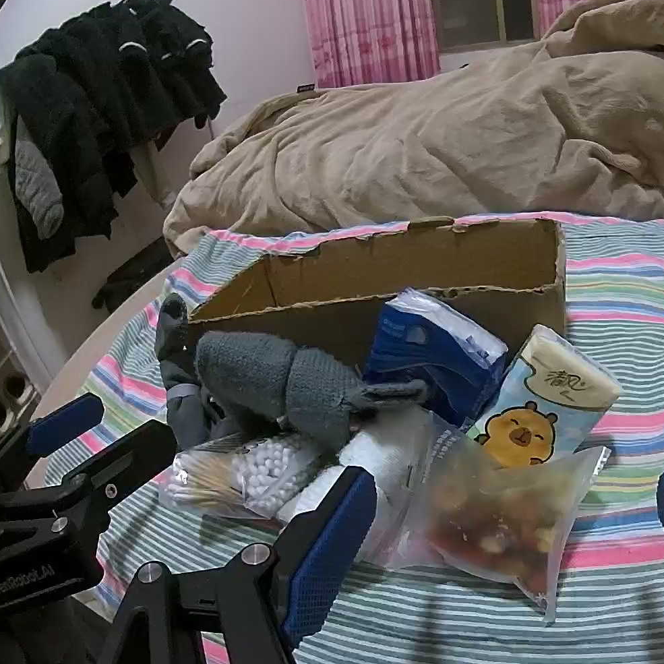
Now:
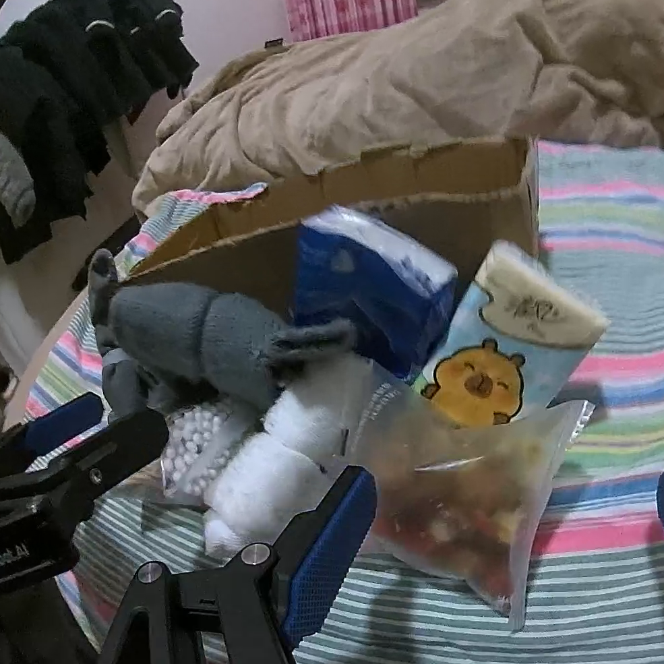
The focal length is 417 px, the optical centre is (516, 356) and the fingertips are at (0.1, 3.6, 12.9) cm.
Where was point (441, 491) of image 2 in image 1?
[497, 512]
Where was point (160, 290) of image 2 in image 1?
[246, 339]
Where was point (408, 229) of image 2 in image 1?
[469, 313]
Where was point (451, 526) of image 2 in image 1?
[504, 539]
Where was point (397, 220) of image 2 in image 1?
[460, 305]
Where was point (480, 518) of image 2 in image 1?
[525, 534]
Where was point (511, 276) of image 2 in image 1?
[550, 355]
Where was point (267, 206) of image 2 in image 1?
[320, 264]
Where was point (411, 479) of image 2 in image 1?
[467, 504]
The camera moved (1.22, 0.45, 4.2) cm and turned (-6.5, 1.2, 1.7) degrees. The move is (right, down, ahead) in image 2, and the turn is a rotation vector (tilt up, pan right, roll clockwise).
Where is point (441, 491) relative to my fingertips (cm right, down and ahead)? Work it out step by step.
Same point in image 1: (497, 512)
Lens distortion: small
Corrected for the turn = (497, 512) rotated by (6.5, -1.2, -1.7) degrees = (493, 461)
Shift in x = 493 - 441 = 52 px
Pixels from centre = 493 - 516 = -23 px
Depth = (focal length * move right - pixels from centre * move ahead) / shift = (417 * 1.22 - (-23) * 4.2) / 52 = (508.74 - (-96.6)) / 52 = 605.34 / 52 = 11.6 cm
Right of the camera: about -2.2 cm
Down from the camera: about 4.0 cm
From the fingertips = (right, down, depth) - fingertips = (-2.2, 4.0, 11.6) - (0.1, 3.6, 12.9) = (-2.3, 0.4, -1.3) cm
Would the fingertips close on that exact spot? maybe
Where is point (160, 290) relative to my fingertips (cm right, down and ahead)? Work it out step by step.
Same point in image 1: (246, 339)
Lens distortion: too large to triangulate
Estimated depth: about 12.6 cm
Right of the camera: about -15.0 cm
Down from the camera: about -2.8 cm
From the fingertips = (right, down, depth) - fingertips = (-15.0, -2.8, 12.6) - (0.1, 3.6, 12.9) = (-15.1, -6.4, -0.3) cm
Would the fingertips close on that exact spot? no
